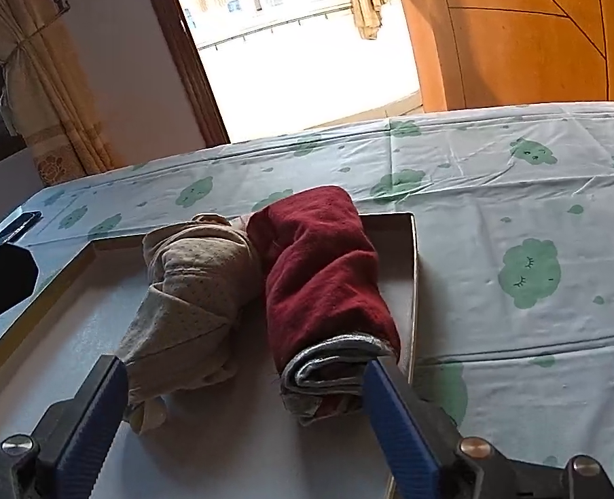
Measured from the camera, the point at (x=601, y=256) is 23.0 cm away.
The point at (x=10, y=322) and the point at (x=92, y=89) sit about 87.6 cm from each other.
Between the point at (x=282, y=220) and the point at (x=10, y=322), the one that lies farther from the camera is the point at (x=10, y=322).
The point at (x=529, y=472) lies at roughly 7.2 cm from the camera.
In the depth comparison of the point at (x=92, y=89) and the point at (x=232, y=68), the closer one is the point at (x=92, y=89).
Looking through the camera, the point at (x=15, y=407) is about 23.3 cm away.
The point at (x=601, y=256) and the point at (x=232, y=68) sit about 250.7 cm from each other.
